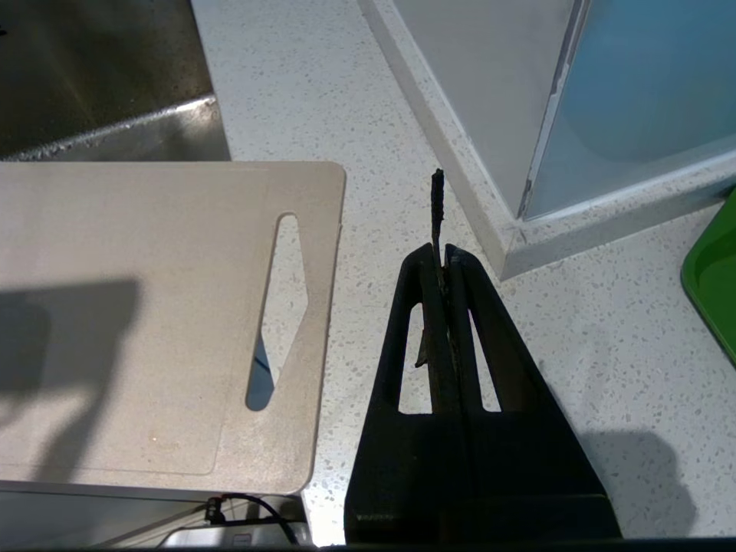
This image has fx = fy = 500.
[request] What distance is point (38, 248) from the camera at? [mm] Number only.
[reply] 432
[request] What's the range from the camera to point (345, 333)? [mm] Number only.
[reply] 384
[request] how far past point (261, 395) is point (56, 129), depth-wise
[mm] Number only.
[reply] 415
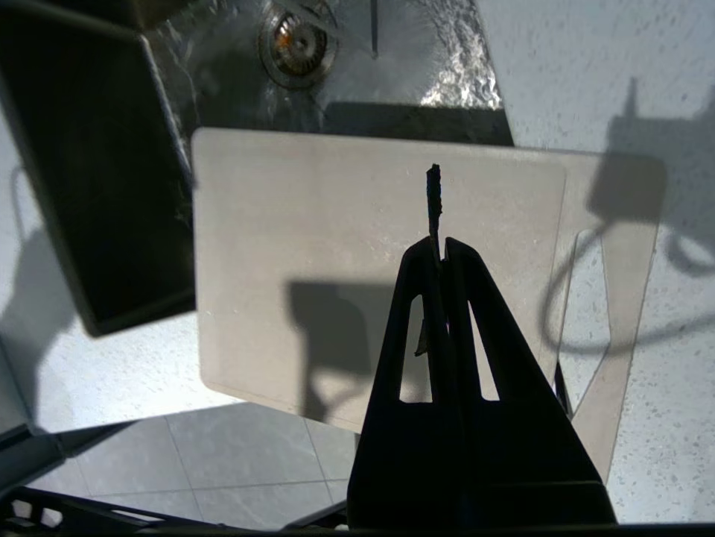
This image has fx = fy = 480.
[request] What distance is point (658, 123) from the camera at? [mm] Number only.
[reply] 313
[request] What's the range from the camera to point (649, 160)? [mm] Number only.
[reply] 319
